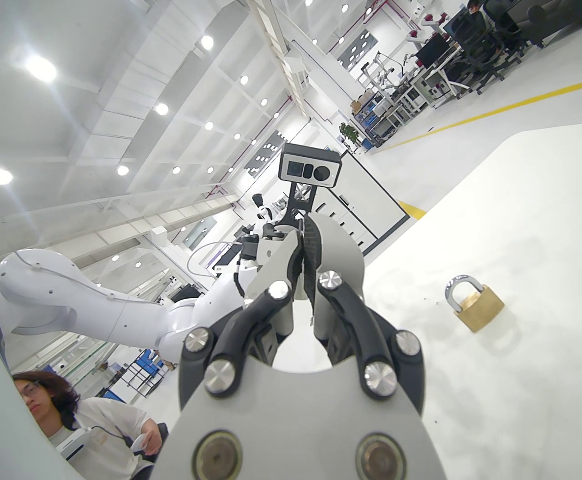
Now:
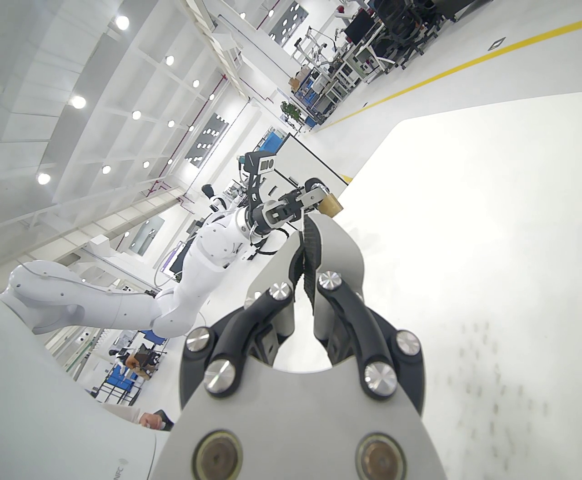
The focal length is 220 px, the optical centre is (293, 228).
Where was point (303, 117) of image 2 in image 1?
[360, 139]
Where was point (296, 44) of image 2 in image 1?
[363, 68]
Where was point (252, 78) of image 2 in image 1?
[315, 100]
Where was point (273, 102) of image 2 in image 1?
[332, 123]
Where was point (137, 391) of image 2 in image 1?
[160, 378]
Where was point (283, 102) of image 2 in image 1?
[342, 124]
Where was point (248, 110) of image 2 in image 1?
[307, 129]
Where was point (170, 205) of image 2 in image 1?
[224, 208]
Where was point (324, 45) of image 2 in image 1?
[392, 70]
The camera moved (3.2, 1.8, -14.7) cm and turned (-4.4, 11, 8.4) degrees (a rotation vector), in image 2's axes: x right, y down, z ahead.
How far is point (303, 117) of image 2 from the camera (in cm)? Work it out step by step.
Same point in image 1: (360, 139)
Lens distortion: small
Corrected for the turn = (360, 139) rotated by (4.4, -11, -8.4) degrees = (303, 116)
Disparity in y = 116 − 117 = -1 px, too small to triangulate
Estimated depth ≈ 578.8 cm
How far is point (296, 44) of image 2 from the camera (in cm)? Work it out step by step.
Same point in image 1: (363, 68)
Lens distortion: small
Corrected for the turn = (363, 68) rotated by (4.4, -11, -8.4) degrees = (296, 41)
Disparity in y = 41 − 44 = -3 px, too small to triangulate
Estimated depth ≈ 522.3 cm
